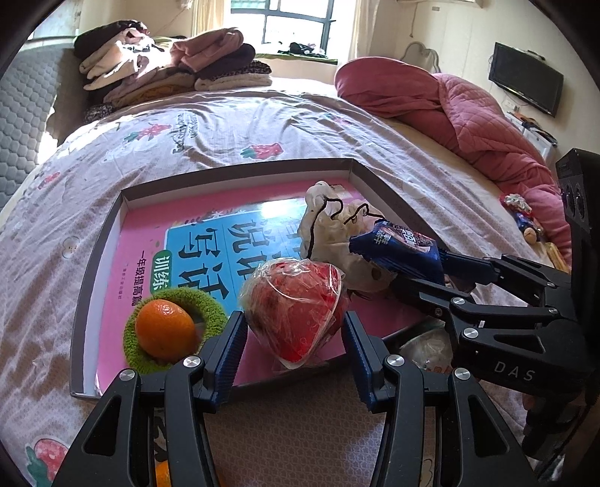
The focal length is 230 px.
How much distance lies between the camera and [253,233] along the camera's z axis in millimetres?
211

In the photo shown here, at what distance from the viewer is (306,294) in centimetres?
9.7

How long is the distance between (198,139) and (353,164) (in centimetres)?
27.5

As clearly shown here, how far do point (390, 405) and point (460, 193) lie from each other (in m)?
0.395

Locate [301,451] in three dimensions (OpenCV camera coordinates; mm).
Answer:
(3, 110, 97)

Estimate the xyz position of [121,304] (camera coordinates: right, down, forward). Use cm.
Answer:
(-14.1, 3.9, 14.5)

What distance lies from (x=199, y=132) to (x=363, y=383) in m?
0.478

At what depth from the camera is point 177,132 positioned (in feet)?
1.238

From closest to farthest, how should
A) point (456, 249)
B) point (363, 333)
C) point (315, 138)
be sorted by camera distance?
point (363, 333) < point (456, 249) < point (315, 138)

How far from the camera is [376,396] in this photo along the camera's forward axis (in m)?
0.064

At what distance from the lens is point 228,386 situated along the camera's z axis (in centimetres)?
7.8

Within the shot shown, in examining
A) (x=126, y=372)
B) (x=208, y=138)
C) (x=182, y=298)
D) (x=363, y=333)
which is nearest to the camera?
(x=126, y=372)

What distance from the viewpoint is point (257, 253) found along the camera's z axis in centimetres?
19.4

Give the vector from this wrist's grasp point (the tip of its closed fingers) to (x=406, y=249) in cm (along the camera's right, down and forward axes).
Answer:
(6.8, -3.9, 0.2)

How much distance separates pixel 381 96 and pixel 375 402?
2.803 feet

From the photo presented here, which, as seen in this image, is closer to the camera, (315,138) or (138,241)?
(138,241)

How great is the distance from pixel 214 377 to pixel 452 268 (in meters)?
0.179

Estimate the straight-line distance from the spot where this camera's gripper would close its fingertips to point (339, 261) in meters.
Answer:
0.051

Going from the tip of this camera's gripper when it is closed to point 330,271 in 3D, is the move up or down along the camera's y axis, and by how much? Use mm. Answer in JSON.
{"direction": "up", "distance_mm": 28}

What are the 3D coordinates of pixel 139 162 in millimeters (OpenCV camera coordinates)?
(-259, -156, 295)

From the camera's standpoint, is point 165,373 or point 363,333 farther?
point 363,333

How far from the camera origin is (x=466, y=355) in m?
0.074

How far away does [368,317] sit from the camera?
16.1 cm

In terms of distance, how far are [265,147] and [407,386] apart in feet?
1.247

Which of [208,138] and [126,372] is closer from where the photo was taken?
[126,372]

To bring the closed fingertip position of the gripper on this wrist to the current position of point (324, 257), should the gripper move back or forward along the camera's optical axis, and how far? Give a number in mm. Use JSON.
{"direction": "forward", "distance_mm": 29}

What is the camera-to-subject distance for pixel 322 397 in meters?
0.122
